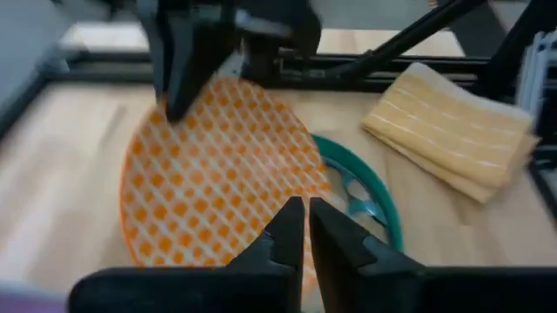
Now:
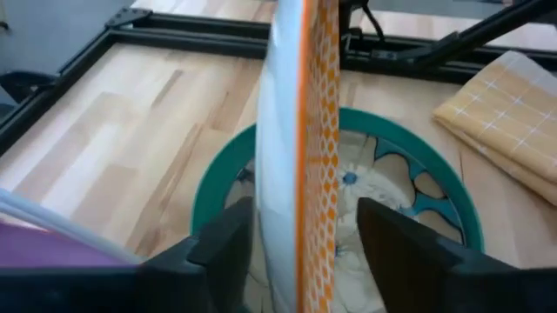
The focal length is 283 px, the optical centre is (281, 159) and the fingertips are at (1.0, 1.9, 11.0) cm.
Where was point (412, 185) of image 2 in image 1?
[345, 192]
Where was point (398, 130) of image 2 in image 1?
[329, 145]
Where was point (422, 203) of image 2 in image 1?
[355, 207]
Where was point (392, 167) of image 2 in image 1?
[328, 178]
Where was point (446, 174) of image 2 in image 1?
[371, 179]
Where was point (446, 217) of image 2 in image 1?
[374, 217]
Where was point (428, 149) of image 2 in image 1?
[355, 159]
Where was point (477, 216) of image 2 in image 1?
[397, 212]
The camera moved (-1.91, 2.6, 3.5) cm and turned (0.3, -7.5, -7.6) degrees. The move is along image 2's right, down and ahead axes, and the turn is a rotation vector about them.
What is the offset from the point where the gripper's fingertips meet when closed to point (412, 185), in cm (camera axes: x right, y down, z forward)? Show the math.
Match in image 1: (345, 192)
Lens distortion: small
Corrected for the turn = (345, 192) rotated by (-0.3, 7.5, 7.6) degrees = (380, 206)
Disparity in x = 380 - 412 = -32 px
Pixels from centre = 380 - 281 = 99 px
Depth = (focal length * move right - pixels from centre * move ahead) / disparity = (283 * (-1.91) - 99 * 3.5) / (-32) = (-540.53 - 346.5) / (-32) = -887.03 / (-32) = 27.7 cm
Right of the camera = (x - centre x) * depth / focal length = (412 - 281) * 27.7 / 283 = 12.8 cm
Down from the camera = (y - centre y) * depth / focal length = (185 - 159) * 27.7 / 283 = 2.5 cm
From the fingertips = (right, down, depth) - fingertips = (12.8, 2.5, 27.7) - (1.0, 1.9, 11.0) = (11.8, 0.6, 16.7) cm
Between the fingers? no
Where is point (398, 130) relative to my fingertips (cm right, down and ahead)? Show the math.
Match in image 1: (329, 145)
Lens distortion: small
Corrected for the turn = (329, 145) rotated by (-0.3, 7.5, 7.6) degrees = (369, 155)
Disparity in x = 369 - 398 = -29 px
Pixels from centre = 369 - 281 = 88 px
Depth = (focal length * move right - pixels from centre * move ahead) / disparity = (283 * (-1.91) - 88 * 3.5) / (-29) = (-540.53 - 308) / (-29) = -848.53 / (-29) = 29.3 cm
Right of the camera = (x - centre x) * depth / focal length = (398 - 281) * 29.3 / 283 = 12.1 cm
Down from the camera = (y - centre y) * depth / focal length = (130 - 159) * 29.3 / 283 = -3.0 cm
From the fingertips = (right, down, depth) - fingertips = (12.1, -3.0, 29.3) - (1.0, 1.9, 11.0) = (11.1, -4.9, 18.3) cm
Between the fingers? no
